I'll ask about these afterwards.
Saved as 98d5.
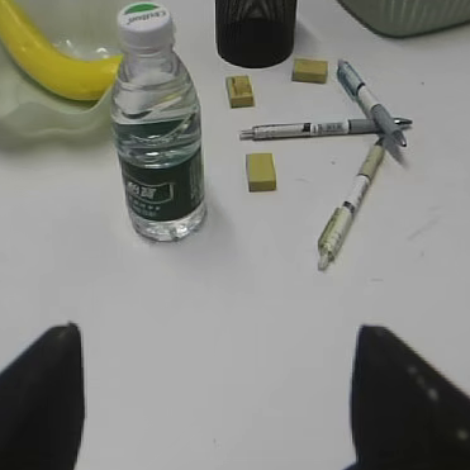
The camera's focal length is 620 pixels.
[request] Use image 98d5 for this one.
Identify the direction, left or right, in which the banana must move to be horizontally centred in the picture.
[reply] Right
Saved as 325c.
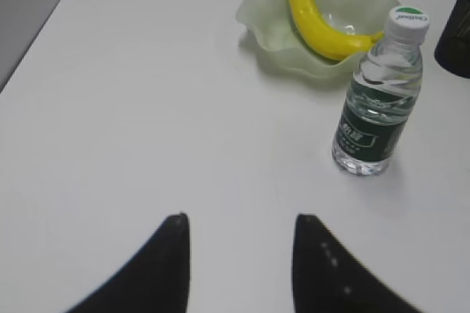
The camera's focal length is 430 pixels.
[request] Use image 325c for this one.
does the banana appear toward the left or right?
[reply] Right
